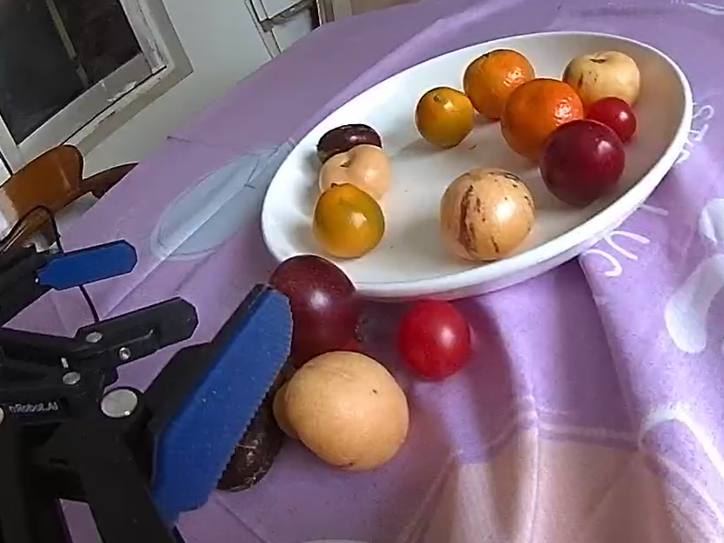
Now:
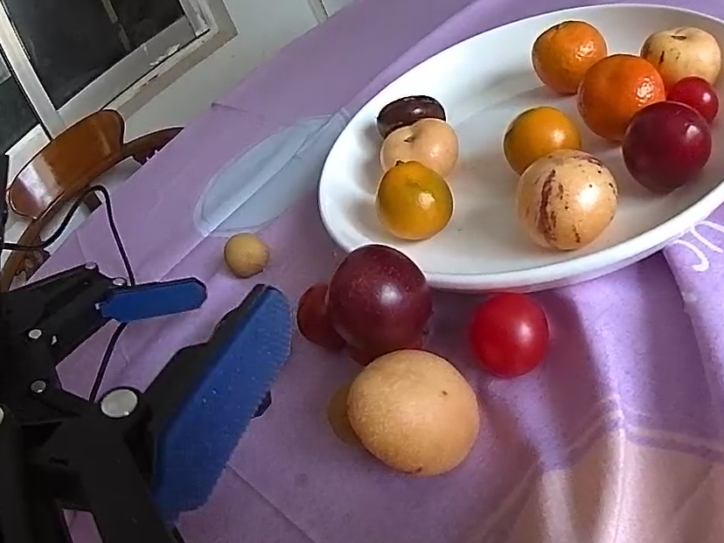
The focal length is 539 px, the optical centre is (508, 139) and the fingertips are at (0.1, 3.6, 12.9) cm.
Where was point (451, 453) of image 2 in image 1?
[382, 448]
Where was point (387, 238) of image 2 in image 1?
[323, 254]
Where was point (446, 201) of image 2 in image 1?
[377, 220]
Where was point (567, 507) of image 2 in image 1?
[486, 498]
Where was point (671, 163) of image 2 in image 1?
[584, 176]
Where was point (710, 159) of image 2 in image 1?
[624, 172]
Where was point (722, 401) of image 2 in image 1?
[631, 394]
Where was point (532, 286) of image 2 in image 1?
[453, 292]
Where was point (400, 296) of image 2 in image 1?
[331, 301]
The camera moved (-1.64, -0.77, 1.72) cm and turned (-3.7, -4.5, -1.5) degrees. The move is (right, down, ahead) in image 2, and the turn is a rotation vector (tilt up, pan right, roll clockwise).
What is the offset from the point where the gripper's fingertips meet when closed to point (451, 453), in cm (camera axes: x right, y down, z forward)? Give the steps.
Match in image 1: (382, 448)
Lens distortion: large, but it mostly cancels out here
With the camera's turn undone = (382, 448) rotated by (3.7, 4.5, 1.5) degrees = (422, 396)
Parallax in y = 396 - 453 = -57 px
Pixels from centre = 396 - 139 = 257 px
Depth = (focal length * move down - pixels from centre * move ahead) / parallax = (539 * (-0.77) - 257 * 1.72) / (-57) = (-415.03 - 442.04) / (-57) = -857.07 / (-57) = 15.0 cm
Right of the camera ≈ -1.8 cm
Down from the camera ≈ 10.0 cm
From the fingertips = (right, down, depth) - fingertips = (-1.8, 10.0, 15.0) - (0.1, 3.6, 12.9) = (-1.9, 6.4, 2.1) cm
If I closed now, would that point be between the fingertips? no
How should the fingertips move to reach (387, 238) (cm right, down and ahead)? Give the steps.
Match in image 1: (323, 254)
Lens distortion: too large to triangulate
Estimated depth ≈ 26.4 cm
Right of the camera ≈ -6.1 cm
Down from the camera ≈ 5.0 cm
From the fingertips = (right, down, depth) - fingertips = (-6.1, 5.0, 26.4) - (0.1, 3.6, 12.9) = (-6.2, 1.4, 13.5) cm
If I closed now, would that point be between the fingertips? no
